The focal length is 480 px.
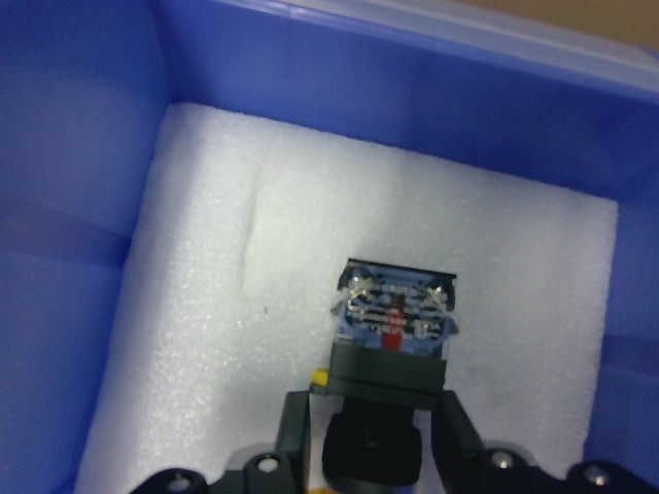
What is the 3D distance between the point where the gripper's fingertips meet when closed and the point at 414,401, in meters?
0.03

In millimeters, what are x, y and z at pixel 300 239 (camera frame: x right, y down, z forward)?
(-12, -3, 171)

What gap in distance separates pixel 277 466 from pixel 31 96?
0.10m

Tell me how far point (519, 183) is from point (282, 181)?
0.293 ft

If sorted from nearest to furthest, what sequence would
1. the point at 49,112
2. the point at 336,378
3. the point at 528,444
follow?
the point at 49,112 → the point at 336,378 → the point at 528,444

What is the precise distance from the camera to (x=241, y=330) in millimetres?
164

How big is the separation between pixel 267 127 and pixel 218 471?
0.12 metres

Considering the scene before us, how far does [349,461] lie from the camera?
0.13m

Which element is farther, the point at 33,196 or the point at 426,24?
the point at 426,24

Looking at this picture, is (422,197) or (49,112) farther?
(422,197)

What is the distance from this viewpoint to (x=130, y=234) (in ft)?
0.55

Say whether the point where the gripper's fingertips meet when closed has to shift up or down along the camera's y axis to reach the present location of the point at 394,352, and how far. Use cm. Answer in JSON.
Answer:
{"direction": "up", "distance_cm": 2.8}

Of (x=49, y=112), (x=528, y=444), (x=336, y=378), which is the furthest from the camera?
(x=528, y=444)

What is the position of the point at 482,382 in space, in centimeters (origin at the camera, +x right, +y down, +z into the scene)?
(5.3, 4.7, 16.9)

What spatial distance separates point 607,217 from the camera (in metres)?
0.18

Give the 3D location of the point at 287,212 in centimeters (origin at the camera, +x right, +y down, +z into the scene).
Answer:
(-1.6, -1.3, 17.2)

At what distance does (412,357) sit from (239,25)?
0.11 m

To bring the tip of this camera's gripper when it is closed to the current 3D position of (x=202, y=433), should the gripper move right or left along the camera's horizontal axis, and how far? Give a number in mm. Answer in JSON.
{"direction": "left", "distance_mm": 56}

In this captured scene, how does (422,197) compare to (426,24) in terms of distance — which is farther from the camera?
(422,197)

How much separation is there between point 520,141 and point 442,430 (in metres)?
0.10

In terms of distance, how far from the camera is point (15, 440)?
12.2 cm

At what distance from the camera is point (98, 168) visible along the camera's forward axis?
0.14 metres

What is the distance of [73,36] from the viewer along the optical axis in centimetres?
11.2

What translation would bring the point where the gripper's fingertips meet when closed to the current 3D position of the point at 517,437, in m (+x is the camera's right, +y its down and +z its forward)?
(0.052, 0.009, 0.007)

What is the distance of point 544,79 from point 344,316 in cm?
9.5

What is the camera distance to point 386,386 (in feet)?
0.45

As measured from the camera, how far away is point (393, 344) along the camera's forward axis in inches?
5.40
